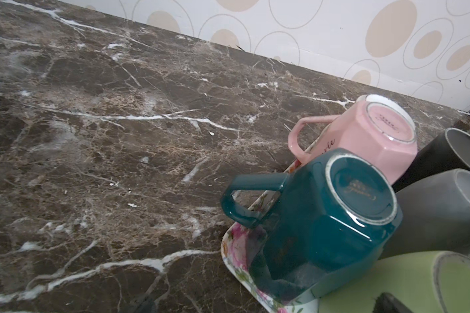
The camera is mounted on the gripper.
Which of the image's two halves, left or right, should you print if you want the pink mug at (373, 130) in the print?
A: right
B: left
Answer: A: right
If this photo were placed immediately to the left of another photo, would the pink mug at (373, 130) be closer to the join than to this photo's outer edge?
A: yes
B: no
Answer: A: yes
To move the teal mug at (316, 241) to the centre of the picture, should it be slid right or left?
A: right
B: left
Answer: B: left
